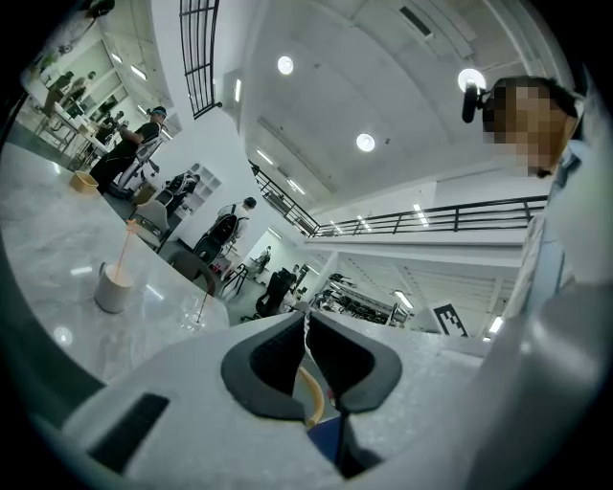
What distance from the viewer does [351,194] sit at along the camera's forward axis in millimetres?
6935

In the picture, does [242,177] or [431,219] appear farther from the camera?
[242,177]

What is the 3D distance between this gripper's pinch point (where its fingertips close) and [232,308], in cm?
312.7

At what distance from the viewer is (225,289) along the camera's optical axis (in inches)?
123.25

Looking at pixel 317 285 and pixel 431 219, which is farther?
pixel 317 285

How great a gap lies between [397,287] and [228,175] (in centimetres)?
611.9

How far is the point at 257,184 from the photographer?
3925 millimetres

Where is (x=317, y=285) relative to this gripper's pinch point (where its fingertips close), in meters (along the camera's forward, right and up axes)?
(3.578, 0.272, -1.115)

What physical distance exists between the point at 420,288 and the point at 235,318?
181.01 inches

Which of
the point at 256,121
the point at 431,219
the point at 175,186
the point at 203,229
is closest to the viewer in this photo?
the point at 175,186

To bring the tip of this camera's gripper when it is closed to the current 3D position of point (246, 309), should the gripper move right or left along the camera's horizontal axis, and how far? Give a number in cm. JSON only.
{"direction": "left", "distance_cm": 133.0}

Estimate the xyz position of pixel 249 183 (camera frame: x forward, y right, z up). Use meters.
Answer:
(3.799, -1.629, 1.655)

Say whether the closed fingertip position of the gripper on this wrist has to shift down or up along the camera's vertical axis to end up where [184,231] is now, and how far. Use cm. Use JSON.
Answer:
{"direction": "up", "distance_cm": 30.5}

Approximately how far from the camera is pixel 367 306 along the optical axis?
8.174ft

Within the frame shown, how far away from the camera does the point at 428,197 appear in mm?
4669

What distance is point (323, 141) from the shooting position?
5404 mm

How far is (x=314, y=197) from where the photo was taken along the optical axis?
8938 mm

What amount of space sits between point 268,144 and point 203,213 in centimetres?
622.7

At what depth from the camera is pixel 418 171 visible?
399.7 centimetres

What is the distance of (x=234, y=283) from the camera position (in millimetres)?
3508

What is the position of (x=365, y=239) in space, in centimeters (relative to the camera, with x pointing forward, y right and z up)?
(342.2, 144.5, 3.8)

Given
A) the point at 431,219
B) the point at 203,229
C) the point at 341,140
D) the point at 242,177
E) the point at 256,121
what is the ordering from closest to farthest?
the point at 431,219 < the point at 203,229 < the point at 242,177 < the point at 341,140 < the point at 256,121

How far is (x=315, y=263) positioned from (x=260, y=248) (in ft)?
8.702

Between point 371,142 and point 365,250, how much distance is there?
9.738 ft

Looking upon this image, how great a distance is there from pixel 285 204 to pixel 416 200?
5.630m

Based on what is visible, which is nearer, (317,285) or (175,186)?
(175,186)

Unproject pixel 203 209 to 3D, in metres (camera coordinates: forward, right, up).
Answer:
(3.168, -2.613, 0.816)
